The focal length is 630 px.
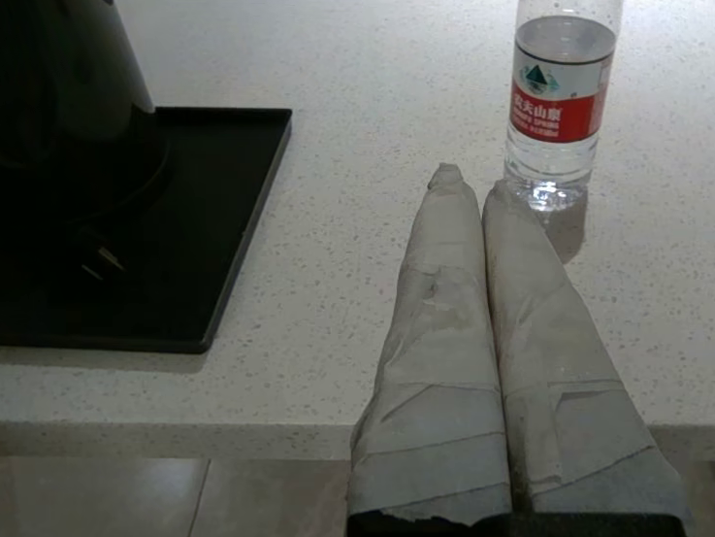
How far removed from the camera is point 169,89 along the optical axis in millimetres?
580

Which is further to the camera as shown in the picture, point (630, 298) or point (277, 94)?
point (277, 94)

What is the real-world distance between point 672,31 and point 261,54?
16.41 inches

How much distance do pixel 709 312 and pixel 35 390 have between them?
0.399 m

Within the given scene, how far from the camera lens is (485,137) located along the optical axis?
0.497 metres

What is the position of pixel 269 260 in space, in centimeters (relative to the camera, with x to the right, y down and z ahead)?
(-5.8, -0.5, 42.6)

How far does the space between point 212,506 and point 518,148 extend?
40.36 inches

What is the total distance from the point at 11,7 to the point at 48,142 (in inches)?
3.25

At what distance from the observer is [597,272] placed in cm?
38.8

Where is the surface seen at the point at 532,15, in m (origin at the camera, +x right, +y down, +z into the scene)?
(0.102, -0.148, 0.349)

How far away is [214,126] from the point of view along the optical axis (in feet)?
1.721

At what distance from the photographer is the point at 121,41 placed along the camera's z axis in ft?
1.365

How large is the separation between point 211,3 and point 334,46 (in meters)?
0.173

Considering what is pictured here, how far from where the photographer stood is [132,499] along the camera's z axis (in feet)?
4.046

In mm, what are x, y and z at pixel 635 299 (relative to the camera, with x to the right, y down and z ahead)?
(173, 20, 370)

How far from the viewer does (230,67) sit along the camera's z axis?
0.601m

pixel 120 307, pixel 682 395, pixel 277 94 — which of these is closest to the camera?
pixel 682 395

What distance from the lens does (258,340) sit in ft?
1.256

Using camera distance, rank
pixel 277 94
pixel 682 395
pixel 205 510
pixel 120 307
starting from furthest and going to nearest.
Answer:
pixel 205 510, pixel 277 94, pixel 120 307, pixel 682 395

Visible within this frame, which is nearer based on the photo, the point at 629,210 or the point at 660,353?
the point at 660,353

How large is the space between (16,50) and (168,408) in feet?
0.717

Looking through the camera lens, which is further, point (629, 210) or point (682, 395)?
point (629, 210)

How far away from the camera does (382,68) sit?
1.901 feet
